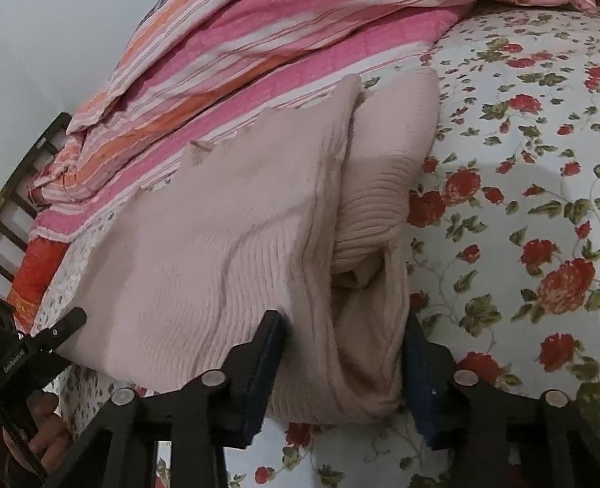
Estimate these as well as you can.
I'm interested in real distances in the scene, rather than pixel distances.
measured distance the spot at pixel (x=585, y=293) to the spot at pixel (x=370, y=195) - 9.4 cm
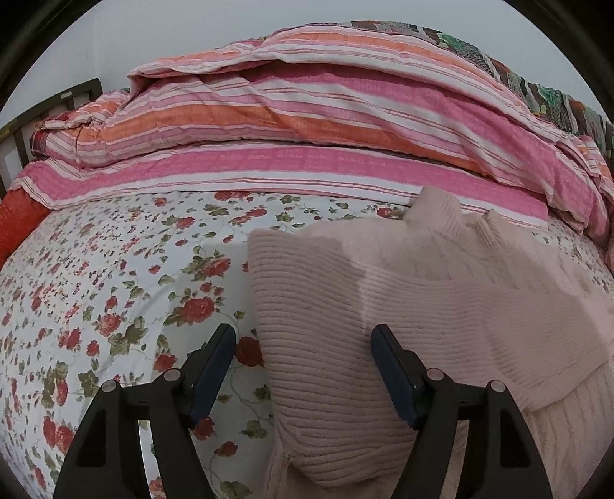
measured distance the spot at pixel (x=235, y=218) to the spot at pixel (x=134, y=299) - 11.5 cm
